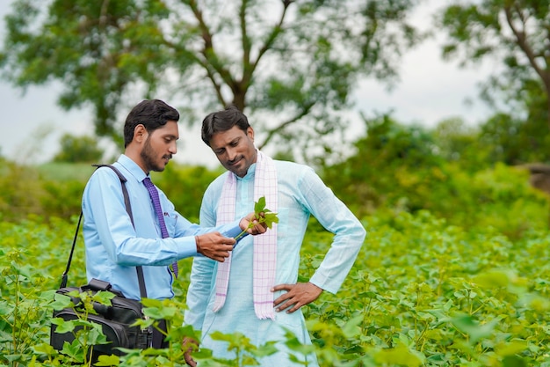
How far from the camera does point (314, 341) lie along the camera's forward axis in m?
3.23

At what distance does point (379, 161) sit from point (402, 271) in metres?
8.52

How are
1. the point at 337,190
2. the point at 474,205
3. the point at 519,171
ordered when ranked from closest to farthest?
the point at 337,190
the point at 474,205
the point at 519,171

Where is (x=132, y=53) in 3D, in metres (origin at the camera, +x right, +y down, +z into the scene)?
(-2.74, -2.49, 13.66)

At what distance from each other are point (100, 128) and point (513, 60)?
380 inches

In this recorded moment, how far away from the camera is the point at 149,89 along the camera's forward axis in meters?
12.7

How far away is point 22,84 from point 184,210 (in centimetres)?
517

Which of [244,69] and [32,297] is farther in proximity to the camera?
[244,69]

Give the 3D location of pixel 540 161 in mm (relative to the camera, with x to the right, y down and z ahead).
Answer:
(12005, -992, 32219)

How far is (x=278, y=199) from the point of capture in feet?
9.57

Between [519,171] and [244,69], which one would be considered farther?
[519,171]

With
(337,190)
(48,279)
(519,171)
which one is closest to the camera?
(48,279)

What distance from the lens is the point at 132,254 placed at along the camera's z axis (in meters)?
2.56

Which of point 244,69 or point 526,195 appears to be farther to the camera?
point 526,195

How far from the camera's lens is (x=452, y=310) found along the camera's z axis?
301 cm

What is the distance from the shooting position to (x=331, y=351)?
1763 millimetres

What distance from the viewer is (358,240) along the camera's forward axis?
114 inches

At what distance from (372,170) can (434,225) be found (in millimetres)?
4410

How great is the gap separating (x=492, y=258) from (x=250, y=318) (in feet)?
11.6

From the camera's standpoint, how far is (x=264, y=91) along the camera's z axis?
44.3 feet

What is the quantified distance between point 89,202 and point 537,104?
2069cm

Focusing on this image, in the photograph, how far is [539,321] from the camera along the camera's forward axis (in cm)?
395

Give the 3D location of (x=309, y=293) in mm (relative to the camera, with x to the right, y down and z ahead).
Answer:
(138, 435, 2826)
